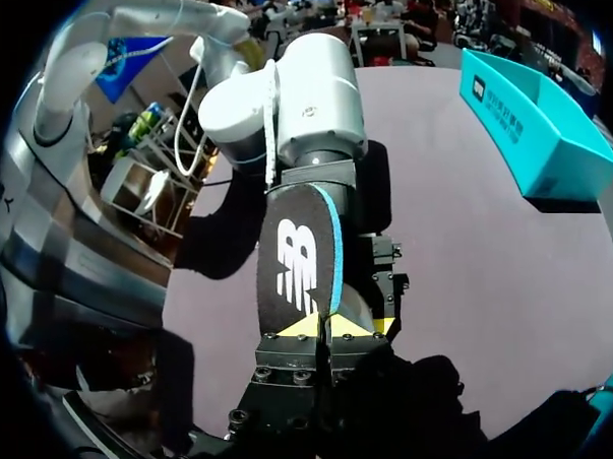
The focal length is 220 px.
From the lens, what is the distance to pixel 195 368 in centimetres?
25.2

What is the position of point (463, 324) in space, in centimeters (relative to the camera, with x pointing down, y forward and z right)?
(11.0, 18.0, 17.8)

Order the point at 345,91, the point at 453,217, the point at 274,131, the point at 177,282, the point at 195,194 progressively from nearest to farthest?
the point at 345,91, the point at 274,131, the point at 453,217, the point at 177,282, the point at 195,194

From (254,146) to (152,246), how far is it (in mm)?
1978

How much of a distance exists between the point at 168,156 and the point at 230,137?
1888 mm

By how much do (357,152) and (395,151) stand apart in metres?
0.17

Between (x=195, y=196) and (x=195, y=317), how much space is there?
5.733ft

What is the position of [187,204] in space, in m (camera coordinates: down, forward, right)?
(-0.231, 1.744, -1.095)

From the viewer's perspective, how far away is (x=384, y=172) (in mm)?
317

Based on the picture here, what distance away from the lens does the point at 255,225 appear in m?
0.34

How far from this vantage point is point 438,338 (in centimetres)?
18.4

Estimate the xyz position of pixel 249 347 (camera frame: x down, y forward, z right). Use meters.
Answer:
(0.156, 0.248, -0.079)

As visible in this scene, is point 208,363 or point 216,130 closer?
point 216,130

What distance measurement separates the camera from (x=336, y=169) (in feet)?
0.58

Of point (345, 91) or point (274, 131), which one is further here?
point (274, 131)

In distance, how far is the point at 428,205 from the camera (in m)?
0.27

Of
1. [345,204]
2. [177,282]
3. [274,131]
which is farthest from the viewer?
[177,282]

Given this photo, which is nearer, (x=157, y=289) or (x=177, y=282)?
(x=177, y=282)

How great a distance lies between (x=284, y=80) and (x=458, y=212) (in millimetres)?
285

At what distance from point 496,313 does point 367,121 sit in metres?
0.41

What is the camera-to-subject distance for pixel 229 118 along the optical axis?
0.713ft

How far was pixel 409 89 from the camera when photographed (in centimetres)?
42.8

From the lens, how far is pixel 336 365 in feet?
0.23
